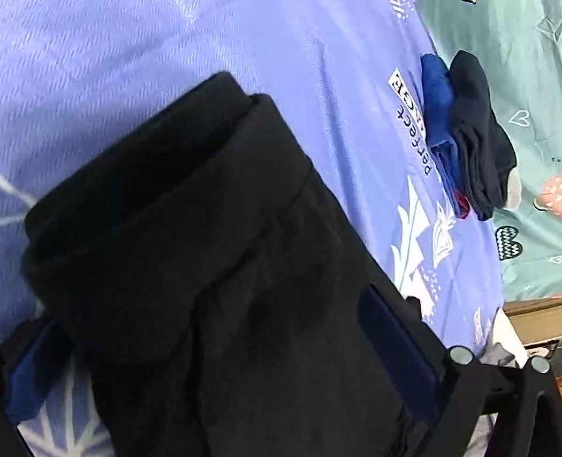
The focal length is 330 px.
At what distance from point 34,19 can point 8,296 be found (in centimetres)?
11.2

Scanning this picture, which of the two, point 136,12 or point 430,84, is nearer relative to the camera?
point 136,12

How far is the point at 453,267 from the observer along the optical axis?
0.494m

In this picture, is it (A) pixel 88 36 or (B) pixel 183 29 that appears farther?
(B) pixel 183 29

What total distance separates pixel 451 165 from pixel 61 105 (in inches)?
18.32

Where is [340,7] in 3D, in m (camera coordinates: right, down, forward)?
(0.072, -0.222, 0.282)

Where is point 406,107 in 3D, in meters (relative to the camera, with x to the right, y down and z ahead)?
(0.156, -0.138, 0.359)

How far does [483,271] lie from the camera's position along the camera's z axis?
69.0 cm

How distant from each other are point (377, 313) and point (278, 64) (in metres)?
0.176

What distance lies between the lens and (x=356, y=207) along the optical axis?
26.1cm

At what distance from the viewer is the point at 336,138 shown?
25.1 cm

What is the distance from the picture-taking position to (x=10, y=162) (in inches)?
3.28

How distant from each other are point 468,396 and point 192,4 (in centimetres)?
21.2

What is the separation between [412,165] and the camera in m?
0.371

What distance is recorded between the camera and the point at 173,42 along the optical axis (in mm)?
142

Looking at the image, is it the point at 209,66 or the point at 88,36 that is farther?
the point at 209,66

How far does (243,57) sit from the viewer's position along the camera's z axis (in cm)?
18.1

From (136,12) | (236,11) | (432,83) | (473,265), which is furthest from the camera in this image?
(473,265)

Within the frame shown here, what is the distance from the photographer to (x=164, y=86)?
13.7 cm

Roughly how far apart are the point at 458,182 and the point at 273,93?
364 mm

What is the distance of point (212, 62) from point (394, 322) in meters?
0.154

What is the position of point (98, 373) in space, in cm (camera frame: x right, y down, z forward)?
(-6.3, 5.5, 9.9)

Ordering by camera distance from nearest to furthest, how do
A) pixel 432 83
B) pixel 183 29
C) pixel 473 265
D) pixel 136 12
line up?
pixel 136 12, pixel 183 29, pixel 432 83, pixel 473 265
